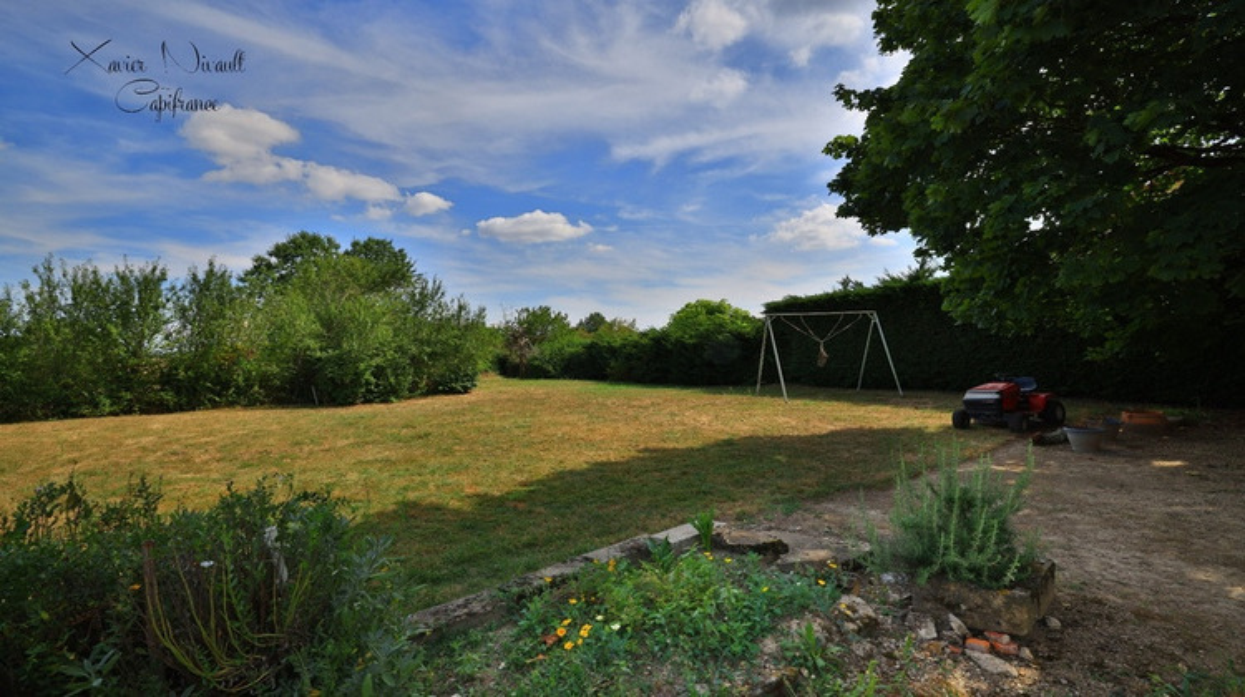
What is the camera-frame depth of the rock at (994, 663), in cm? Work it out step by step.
Edges: (964, 651), (1016, 676)
Physical size across the view ≈ 22.6 cm
Apparent size = sqrt((1016 - 964)^2 + (676 - 651)^2) = 58 px
Focal length ≈ 540 px
Depth = focal length * physical size / apparent size = 540 * 22.6 / 58 = 210.4 cm
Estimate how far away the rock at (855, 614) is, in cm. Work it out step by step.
Edges: (836, 614), (877, 614)
Physical size across the view ≈ 17.6 cm
Apparent size = 877 - 836 = 41 px
Depth = focal length * physical size / apparent size = 540 * 17.6 / 41 = 231.8 cm
